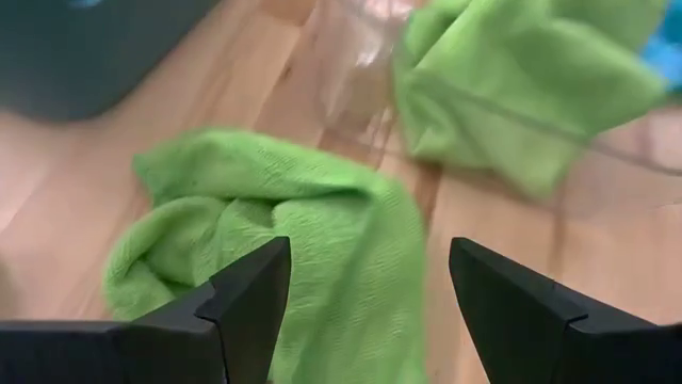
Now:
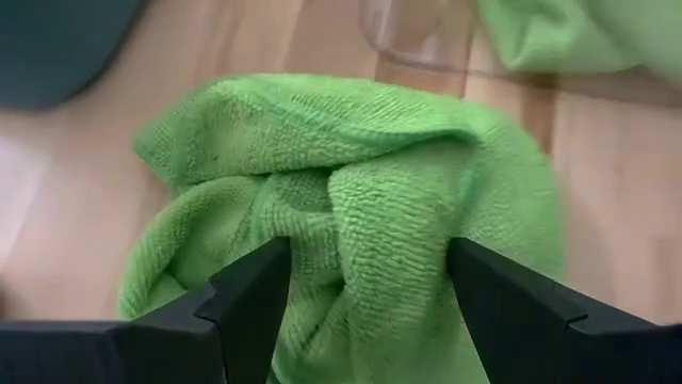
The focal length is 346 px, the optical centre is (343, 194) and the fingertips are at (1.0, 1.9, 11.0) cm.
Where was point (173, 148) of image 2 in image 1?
[164, 171]
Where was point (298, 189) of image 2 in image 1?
[253, 211]
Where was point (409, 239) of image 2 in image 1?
[324, 254]
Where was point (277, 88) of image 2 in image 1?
[249, 143]
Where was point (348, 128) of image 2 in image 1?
[292, 176]
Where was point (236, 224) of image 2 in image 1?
[202, 230]
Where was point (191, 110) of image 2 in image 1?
[185, 147]
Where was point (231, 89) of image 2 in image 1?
[219, 139]
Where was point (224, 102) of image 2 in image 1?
[210, 146]
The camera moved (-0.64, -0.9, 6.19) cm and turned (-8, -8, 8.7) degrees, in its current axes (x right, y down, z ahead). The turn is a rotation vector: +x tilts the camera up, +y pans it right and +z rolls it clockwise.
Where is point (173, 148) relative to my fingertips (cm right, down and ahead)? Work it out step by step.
Same point in image 1: (164, 171)
Lens distortion: small
With the camera's turn undone = (164, 171) rotated by (8, 8, -8.7) degrees = (215, 147)
Parallax in x = 215 - 173 = 42 px
Pixels from centre = 215 - 343 = -128 px
Depth = (focal length · move right - pixels from centre · move ahead) / parallax = (346 · (-0.64) - (-128) · 6.19) / 42 = (-221.44 - (-792.32)) / 42 = 570.88 / 42 = 13.6 cm
Right of the camera = (x - centre x) · depth / focal length = (173 - 343) · 13.6 / 346 = -6.7 cm
Down from the camera = (y - centre y) · depth / focal length = (148 - 194) · 13.6 / 346 = -1.8 cm
Offset = (right, down, depth) - fingertips = (-6.7, -1.8, 13.6) - (1.0, 1.9, 11.0) = (-7.7, -3.7, 2.6) cm
Would the fingertips close on that exact spot? no
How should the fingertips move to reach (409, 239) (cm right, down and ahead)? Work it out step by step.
Same point in image 1: (324, 254)
Lens distortion: small
With the camera's turn undone = (324, 254) rotated by (8, 8, -8.7) degrees = (378, 204)
Parallax in y = 204 - 239 = -35 px
Pixels from centre = 204 - 194 = 10 px
Depth = (focal length · move down - pixels from centre · move ahead) / parallax = (346 · (-0.9) - 10 · 6.19) / (-35) = (-311.4 - 61.9) / (-35) = -373.3 / (-35) = 10.7 cm
Right of the camera = (x - centre x) · depth / focal length = (409 - 343) · 10.7 / 346 = 2.0 cm
Down from the camera = (y - centre y) · depth / focal length = (239 - 194) · 10.7 / 346 = 1.4 cm
Offset = (right, down, depth) - fingertips = (2.0, 1.4, 10.7) - (1.0, 1.9, 11.0) = (1.0, -0.5, -0.3) cm
Would the fingertips close on that exact spot? yes
